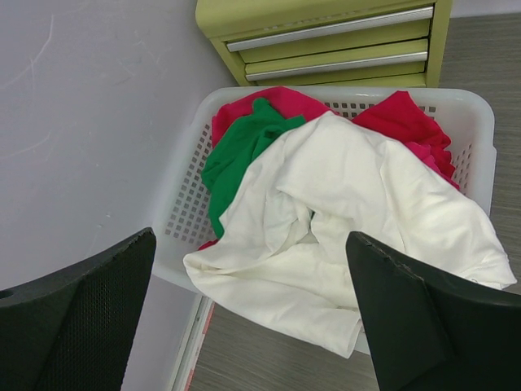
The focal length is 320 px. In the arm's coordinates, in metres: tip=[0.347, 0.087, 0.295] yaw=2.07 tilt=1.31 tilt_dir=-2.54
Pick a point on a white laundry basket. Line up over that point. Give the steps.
White laundry basket: pixel (466, 117)
Spot straight below the gripper: (328, 288)
Error right in the picture ≈ 0.151 m
Error up in the picture ≈ 0.152 m
Picture right, in the arm's axes = (cos(yaw), sin(yaw)) = (cos(2.07), sin(2.07)) = (-0.479, 0.878)
Picture up, in the arm's axes = (-sin(yaw), cos(yaw)) = (-0.878, -0.479)
Move = error right · picture right + error up · picture up = 0.151 · (-0.479, 0.878) + 0.152 · (-0.878, -0.479) = (-0.206, 0.060) m
Goal = tip + move = (0.347, 0.087) + (-0.206, 0.060) = (0.141, 0.147) m
Distance to move = √((-0.206)² + 0.060²) = 0.215 m
Lined up already (within 0.02 m)? 0.215 ≥ 0.02, so no
